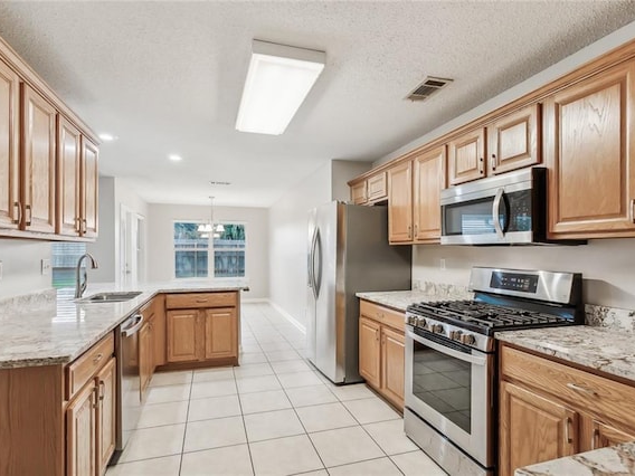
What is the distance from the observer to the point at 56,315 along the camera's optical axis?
2.31 metres

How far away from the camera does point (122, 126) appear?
3.28 metres

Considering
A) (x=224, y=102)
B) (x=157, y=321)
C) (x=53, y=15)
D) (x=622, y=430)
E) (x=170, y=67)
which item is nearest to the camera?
(x=622, y=430)

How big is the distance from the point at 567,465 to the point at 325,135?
3.19m

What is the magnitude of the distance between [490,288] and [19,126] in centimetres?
298

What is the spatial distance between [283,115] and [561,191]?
1.84m

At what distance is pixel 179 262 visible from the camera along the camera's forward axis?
28.8 feet

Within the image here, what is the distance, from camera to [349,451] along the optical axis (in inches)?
93.9

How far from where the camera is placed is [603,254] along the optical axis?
1.99 m

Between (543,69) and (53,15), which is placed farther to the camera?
(543,69)

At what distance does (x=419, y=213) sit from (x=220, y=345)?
2573mm

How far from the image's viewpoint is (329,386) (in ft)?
11.6

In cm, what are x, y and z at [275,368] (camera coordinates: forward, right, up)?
(407, -46, -144)

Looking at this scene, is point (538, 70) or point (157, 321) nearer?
point (538, 70)

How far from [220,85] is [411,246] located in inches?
93.7

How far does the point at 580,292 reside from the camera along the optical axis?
2077 mm

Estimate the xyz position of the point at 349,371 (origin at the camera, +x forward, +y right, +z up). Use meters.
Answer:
(3.59, 0.31, -1.30)

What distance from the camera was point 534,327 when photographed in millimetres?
1946

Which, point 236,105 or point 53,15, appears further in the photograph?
point 236,105

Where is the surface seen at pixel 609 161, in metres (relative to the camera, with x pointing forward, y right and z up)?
(1.68, 1.33, 0.35)

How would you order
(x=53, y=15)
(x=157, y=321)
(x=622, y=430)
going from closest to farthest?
(x=622, y=430)
(x=53, y=15)
(x=157, y=321)

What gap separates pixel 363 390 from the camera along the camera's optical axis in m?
3.45

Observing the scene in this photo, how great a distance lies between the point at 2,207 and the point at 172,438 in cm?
181
